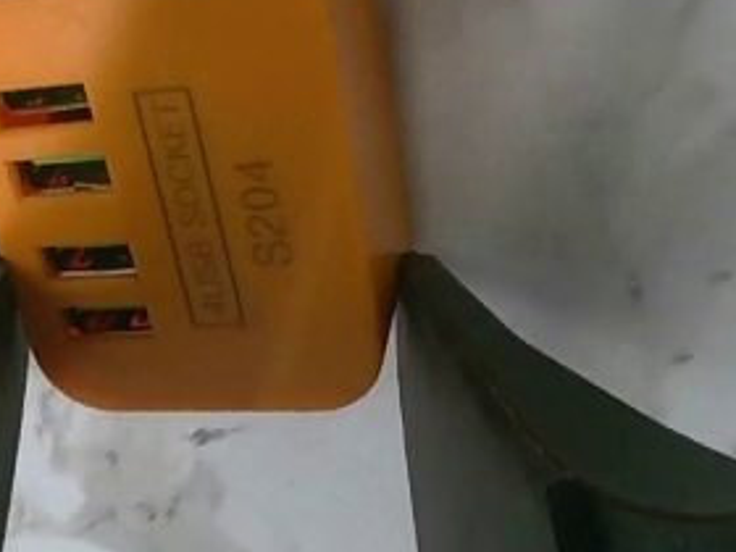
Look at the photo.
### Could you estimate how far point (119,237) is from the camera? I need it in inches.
5.1 inches

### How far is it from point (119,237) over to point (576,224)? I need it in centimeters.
6.3 centimeters

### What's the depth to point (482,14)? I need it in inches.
5.3 inches

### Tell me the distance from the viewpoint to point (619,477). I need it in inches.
3.0 inches

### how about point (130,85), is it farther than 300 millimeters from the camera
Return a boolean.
false

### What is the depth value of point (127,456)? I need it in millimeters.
207 millimeters

